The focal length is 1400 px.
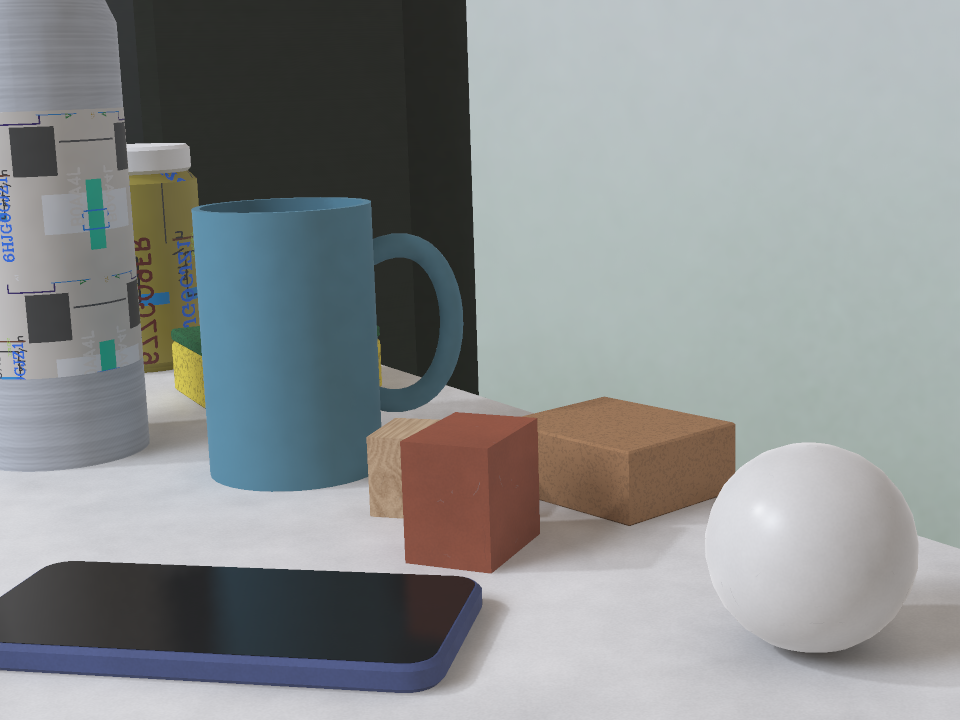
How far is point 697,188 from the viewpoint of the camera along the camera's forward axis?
101.8cm

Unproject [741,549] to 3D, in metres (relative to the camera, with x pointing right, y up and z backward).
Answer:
(0.068, -0.049, -0.366)

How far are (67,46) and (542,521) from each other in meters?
0.27

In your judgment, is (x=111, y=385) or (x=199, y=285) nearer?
(x=199, y=285)

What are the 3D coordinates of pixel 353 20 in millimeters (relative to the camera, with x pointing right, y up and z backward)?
(-269, 722, -2985)

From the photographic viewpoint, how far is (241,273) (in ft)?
1.77

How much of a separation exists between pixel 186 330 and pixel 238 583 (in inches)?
12.82

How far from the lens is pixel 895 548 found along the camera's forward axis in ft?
1.18

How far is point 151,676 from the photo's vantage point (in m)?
0.38

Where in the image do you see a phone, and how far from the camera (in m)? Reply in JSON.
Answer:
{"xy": [238, 625], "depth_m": 0.395}

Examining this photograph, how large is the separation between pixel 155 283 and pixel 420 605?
16.85 inches

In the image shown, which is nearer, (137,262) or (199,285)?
(199,285)

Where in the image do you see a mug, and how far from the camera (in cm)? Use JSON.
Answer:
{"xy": [302, 338], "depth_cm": 54.3}

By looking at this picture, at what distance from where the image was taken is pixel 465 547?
0.46 metres

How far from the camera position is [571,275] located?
3.824ft

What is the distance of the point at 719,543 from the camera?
374 millimetres

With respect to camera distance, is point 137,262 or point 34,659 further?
point 137,262

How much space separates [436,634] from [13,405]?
0.925 feet

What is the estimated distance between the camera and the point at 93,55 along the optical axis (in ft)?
1.90
